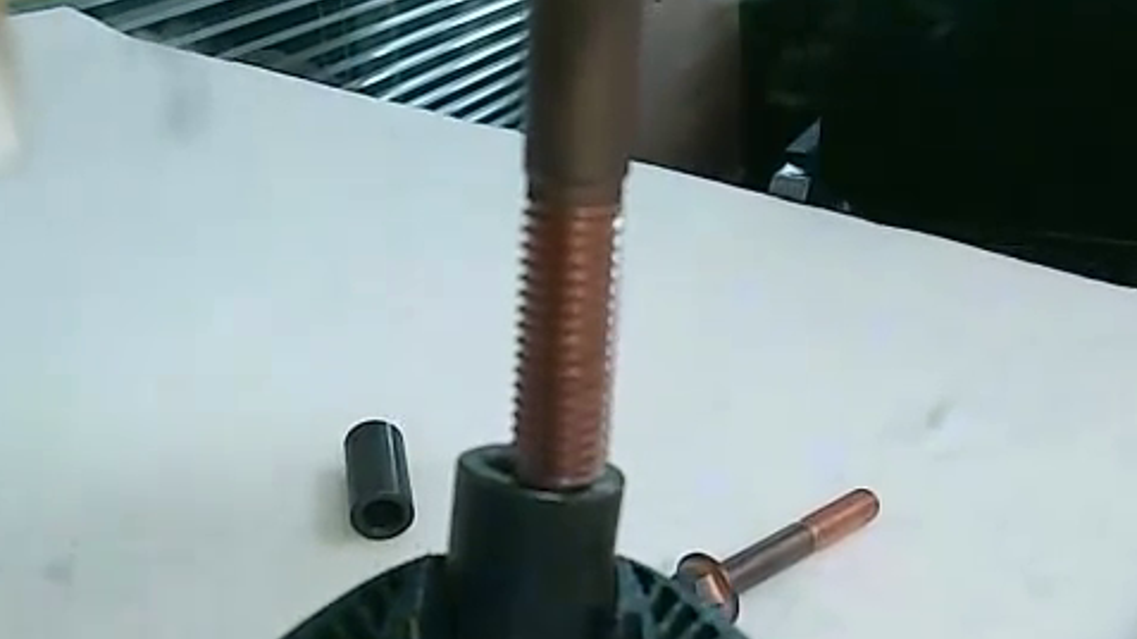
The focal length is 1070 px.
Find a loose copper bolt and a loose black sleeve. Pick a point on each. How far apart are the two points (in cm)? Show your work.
Loose copper bolt: at (787, 547), depth: about 29.2 cm
Loose black sleeve: at (380, 480), depth: about 30.8 cm
Difference across the image: about 11.5 cm
Depth difference = 30.8 - 29.2 = 1.6 cm
Total distance = sqrt(difference across the image^2 + depth difference^2) = sqrt(11.5^2 + 1.6^2) = 11.6 cm
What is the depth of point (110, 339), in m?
0.400
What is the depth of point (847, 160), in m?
0.748
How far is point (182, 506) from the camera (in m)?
0.322
